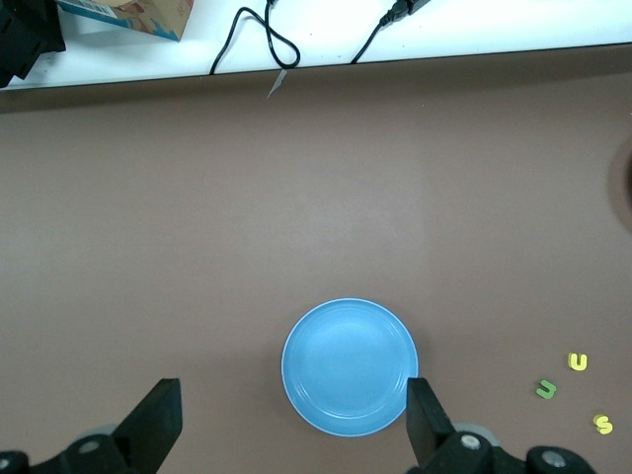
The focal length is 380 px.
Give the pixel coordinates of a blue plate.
(349,366)

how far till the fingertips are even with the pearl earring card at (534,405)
not found

